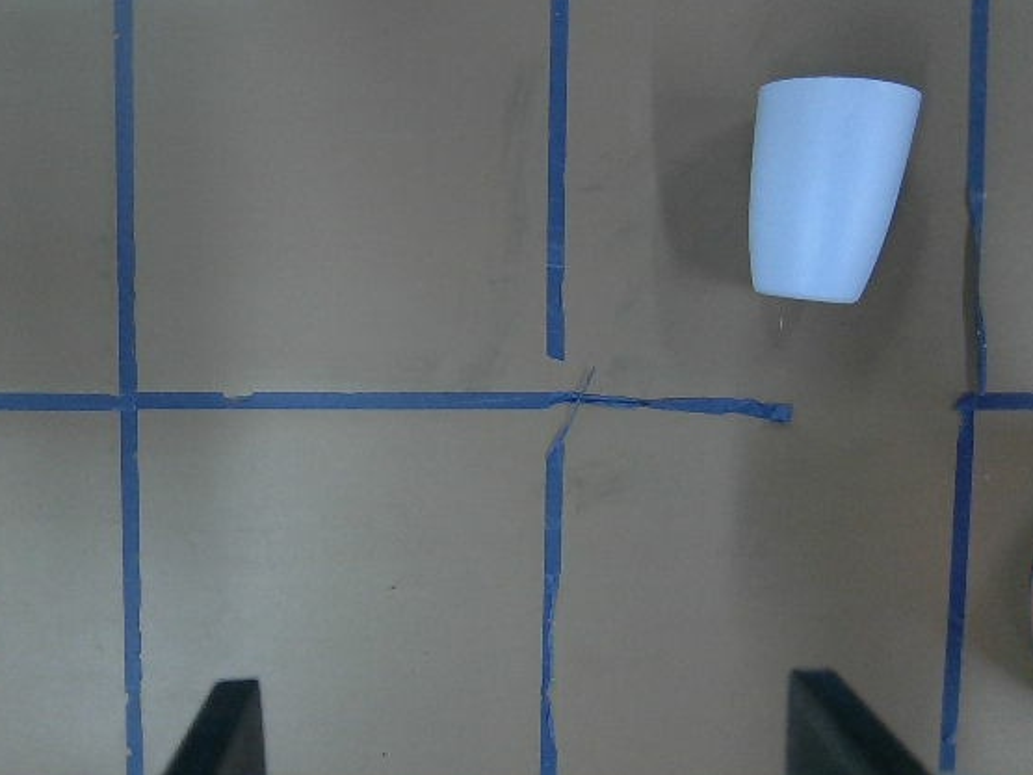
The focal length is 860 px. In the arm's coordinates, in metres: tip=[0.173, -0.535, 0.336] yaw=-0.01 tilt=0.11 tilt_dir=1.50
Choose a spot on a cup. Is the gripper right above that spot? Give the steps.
Cup: at (833, 138)
Spot straight below the gripper: (474, 476)
Error right in the picture ≈ 0.179 m
Error up in the picture ≈ 0.173 m
Picture right, in the arm's axes = (cos(yaw), sin(yaw)) = (cos(-0.01), sin(-0.01)) = (1.000, -0.010)
Picture up, in the arm's axes = (-sin(yaw), cos(yaw)) = (0.010, 1.000)
Move = error right × picture right + error up × picture up = 0.179 × (1.000, -0.010) + 0.173 × (0.010, 1.000) = (0.181, 0.171) m
Target = tip + move = (0.173, -0.535) + (0.181, 0.171) = (0.354, -0.364) m
Distance to move = √(0.181² + 0.171²) = 0.249 m
Lined up (within 0.02 m)? 0.249 ≥ 0.02, so no
